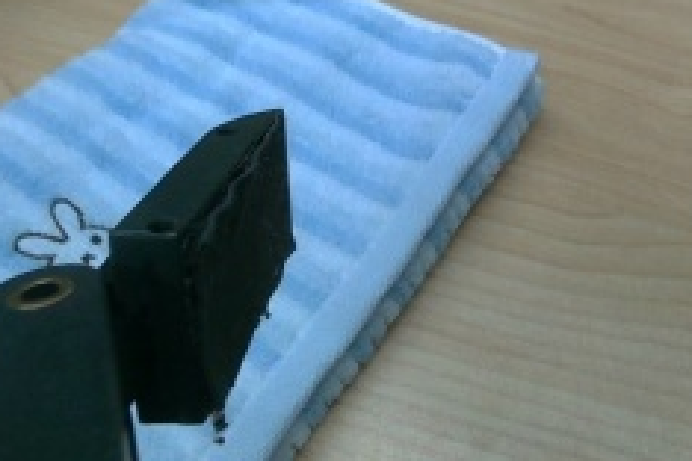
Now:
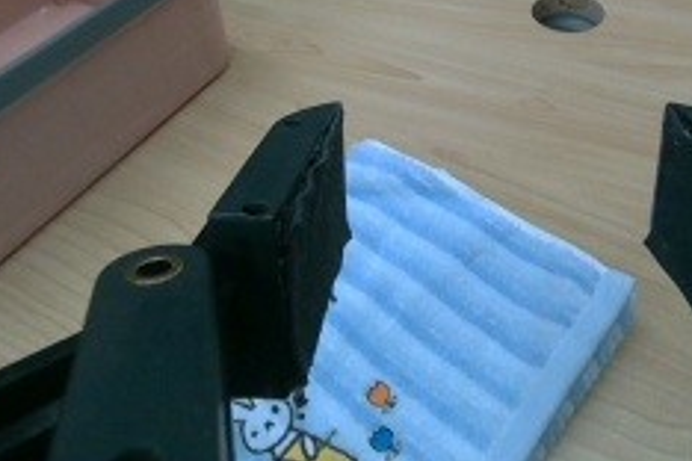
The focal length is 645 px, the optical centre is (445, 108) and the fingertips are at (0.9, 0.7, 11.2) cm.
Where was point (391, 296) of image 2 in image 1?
[246, 105]
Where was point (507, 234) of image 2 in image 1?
[388, 30]
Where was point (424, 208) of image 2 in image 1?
[289, 11]
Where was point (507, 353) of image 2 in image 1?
[388, 152]
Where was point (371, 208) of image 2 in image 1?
[224, 17]
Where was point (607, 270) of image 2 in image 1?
[506, 51]
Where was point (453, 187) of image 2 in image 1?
out of view
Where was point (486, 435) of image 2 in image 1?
[361, 238]
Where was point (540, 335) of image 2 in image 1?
[427, 126]
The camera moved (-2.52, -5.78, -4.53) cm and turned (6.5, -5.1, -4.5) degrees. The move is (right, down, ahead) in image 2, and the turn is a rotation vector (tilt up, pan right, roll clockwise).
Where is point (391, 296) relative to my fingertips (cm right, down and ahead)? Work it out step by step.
Same point in image 1: (246, 105)
Lens distortion: small
With the camera's turn undone = (246, 105) rotated by (-6.5, 5.1, 4.5) degrees = (305, 165)
Disparity in y = 165 - 296 = -131 px
Pixels from centre = 165 - 108 = 57 px
Depth = (focal length * move down - pixels from centre * move ahead) / disparity = (645 * (-5.78) - 57 * (-4.53)) / (-131) = (-3728.1 - (-258.21)) / (-131) = -3469.89 / (-131) = 26.5 cm
Right of the camera = (x - centre x) * depth / focal length = (391 - 445) * 26.5 / 645 = -2.2 cm
Down from the camera = (y - centre y) * depth / focal length = (296 - 108) * 26.5 / 645 = 7.7 cm
Offset = (right, down, depth) - fingertips = (-2.2, 7.7, 26.5) - (0.9, 0.7, 11.2) = (-3.1, 7.0, 15.3) cm
Between the fingers? no
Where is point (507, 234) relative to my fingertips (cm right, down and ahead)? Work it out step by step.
Same point in image 1: (388, 30)
Lens distortion: small
With the camera's turn undone = (388, 30) rotated by (-6.5, 5.1, 4.5) degrees = (449, 102)
Disparity in y = 102 - 234 = -132 px
Pixels from centre = 102 - 108 = -6 px
Depth = (focal length * move down - pixels from centre * move ahead) / disparity = (645 * (-5.78) - (-6) * (-4.53)) / (-132) = (-3728.1 - 27.18) / (-132) = -3755.28 / (-132) = 28.4 cm
Right of the camera = (x - centre x) * depth / focal length = (507 - 445) * 28.4 / 645 = 2.7 cm
Down from the camera = (y - centre y) * depth / focal length = (234 - 108) * 28.4 / 645 = 5.5 cm
Offset = (right, down, depth) - fingertips = (2.7, 5.5, 28.4) - (0.9, 0.7, 11.2) = (1.8, 4.8, 17.2) cm
Between the fingers? no
